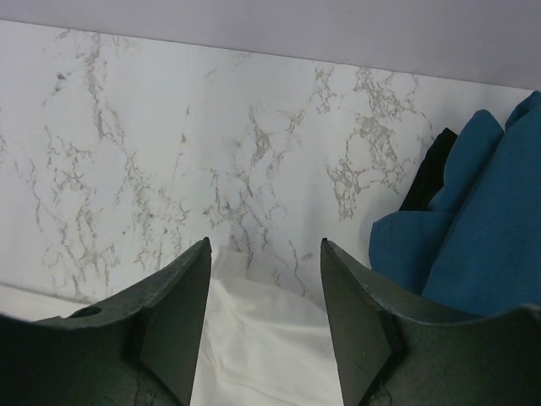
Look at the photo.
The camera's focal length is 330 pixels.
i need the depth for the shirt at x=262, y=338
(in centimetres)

27.1 centimeters

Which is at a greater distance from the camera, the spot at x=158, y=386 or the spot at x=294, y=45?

The spot at x=294, y=45

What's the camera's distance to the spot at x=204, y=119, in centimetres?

29.6 centimeters

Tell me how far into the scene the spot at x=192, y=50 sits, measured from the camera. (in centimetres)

30.5 centimeters

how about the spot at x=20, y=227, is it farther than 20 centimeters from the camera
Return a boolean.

True

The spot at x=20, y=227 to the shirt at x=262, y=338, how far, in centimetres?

23.6 centimeters

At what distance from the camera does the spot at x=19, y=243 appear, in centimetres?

29.0 centimeters

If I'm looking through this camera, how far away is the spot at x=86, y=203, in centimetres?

29.2 centimeters

